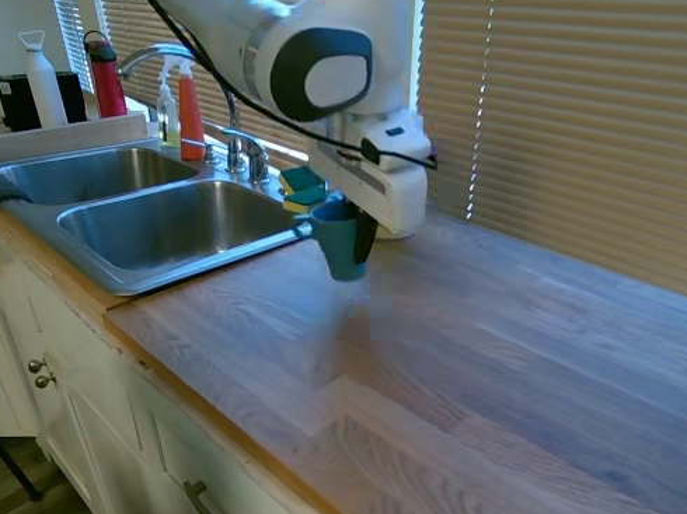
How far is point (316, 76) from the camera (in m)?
0.491
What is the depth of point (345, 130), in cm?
59.2
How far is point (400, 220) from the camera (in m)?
0.607
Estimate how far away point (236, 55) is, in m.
0.523
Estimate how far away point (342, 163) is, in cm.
66.8
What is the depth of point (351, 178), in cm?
66.3
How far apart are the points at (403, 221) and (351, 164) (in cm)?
10.7
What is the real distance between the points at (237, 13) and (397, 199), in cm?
23.8
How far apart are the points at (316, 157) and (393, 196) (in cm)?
16.5
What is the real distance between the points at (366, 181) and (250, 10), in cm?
21.1
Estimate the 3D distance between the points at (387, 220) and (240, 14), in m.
0.255
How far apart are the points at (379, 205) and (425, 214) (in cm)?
5.5
